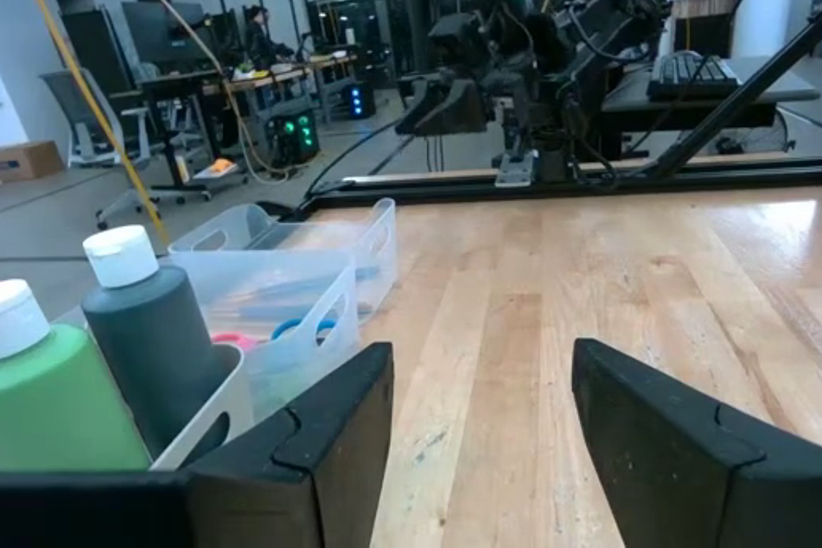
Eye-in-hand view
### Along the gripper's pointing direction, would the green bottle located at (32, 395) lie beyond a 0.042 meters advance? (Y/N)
Y

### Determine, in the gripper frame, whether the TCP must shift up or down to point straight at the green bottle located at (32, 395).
down

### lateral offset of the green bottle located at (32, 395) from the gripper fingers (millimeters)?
left 160 millimeters

